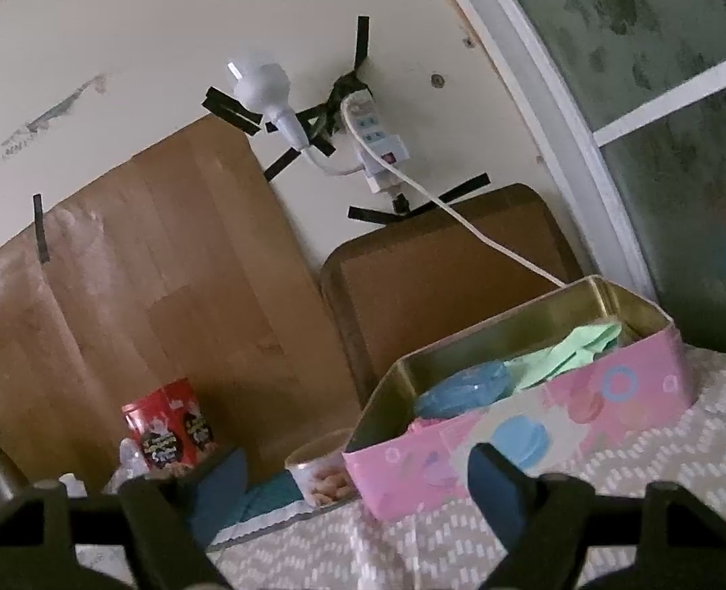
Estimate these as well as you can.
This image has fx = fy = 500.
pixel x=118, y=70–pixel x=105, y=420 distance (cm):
58.4
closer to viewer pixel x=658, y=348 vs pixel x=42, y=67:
pixel x=658, y=348
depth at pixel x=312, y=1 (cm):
71.7
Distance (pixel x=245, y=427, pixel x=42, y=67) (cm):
74.1
